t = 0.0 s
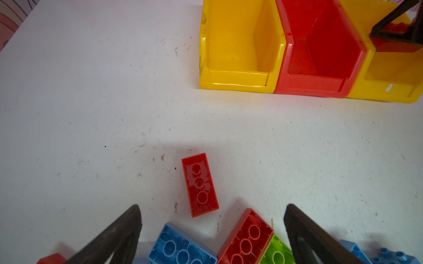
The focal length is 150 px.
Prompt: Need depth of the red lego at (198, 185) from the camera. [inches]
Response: 7 inches

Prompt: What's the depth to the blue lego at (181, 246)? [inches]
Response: 6 inches

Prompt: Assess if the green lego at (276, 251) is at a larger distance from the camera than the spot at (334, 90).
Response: No

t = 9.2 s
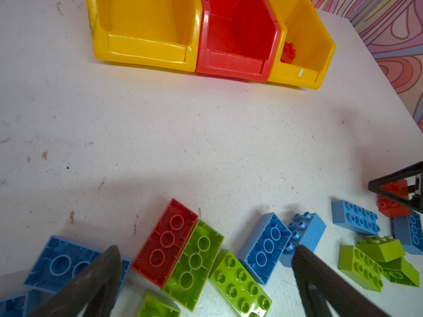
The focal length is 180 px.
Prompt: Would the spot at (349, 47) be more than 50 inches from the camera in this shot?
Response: No

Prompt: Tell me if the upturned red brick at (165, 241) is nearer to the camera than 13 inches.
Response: Yes

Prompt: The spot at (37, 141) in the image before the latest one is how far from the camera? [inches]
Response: 8 inches

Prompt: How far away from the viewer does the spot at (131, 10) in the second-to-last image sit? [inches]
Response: 13 inches

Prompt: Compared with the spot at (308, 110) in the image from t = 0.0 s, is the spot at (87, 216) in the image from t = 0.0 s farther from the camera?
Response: No

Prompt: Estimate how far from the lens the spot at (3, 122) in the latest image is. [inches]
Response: 7 inches

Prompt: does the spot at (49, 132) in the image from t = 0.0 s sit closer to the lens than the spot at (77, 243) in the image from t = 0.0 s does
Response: No

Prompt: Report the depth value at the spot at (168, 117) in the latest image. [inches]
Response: 9 inches

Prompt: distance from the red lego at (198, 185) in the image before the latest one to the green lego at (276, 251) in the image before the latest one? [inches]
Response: 4 inches

